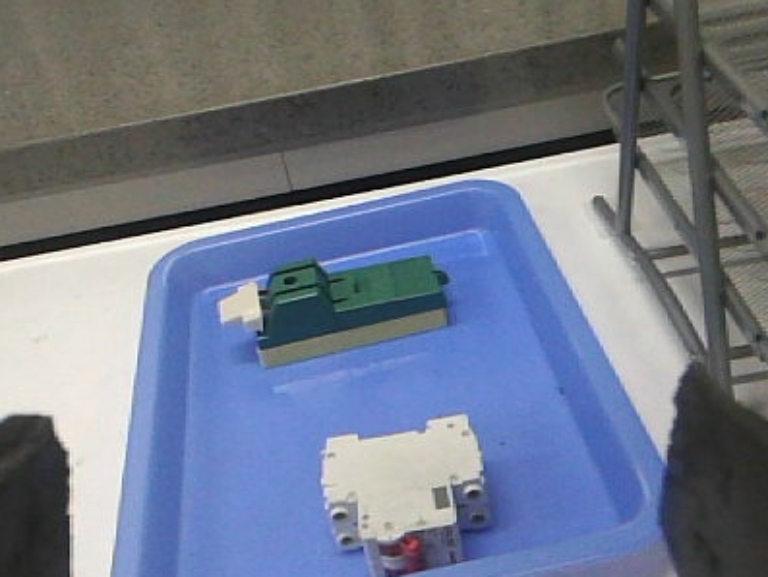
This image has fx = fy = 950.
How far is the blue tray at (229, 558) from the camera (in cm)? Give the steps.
Actual size ≈ 26.0 cm
Edge pixels: (129, 440), (617, 382)
Apparent size = √((617 - 129)² + (440 - 382)²) = 491 px
Depth = focal length × actual size / apparent size = 950 × 26.0 / 491 = 50.3 cm
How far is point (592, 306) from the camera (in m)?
0.580
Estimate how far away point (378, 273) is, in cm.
59.3
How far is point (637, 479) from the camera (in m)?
0.429
